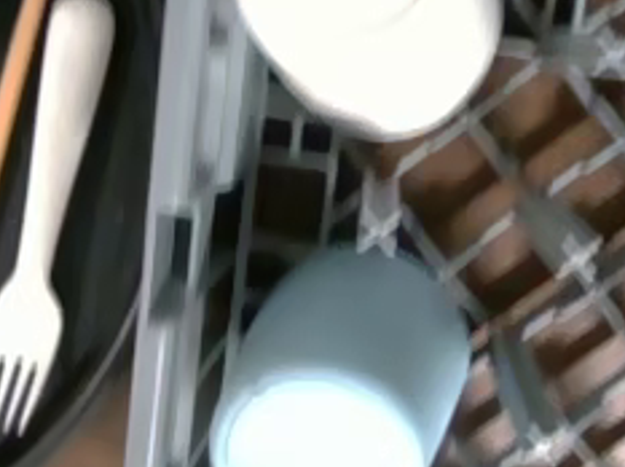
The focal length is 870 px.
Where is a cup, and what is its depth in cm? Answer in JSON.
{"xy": [347, 369], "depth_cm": 22.2}
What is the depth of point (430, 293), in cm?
28.2
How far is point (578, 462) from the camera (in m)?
0.334
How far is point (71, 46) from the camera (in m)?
0.300
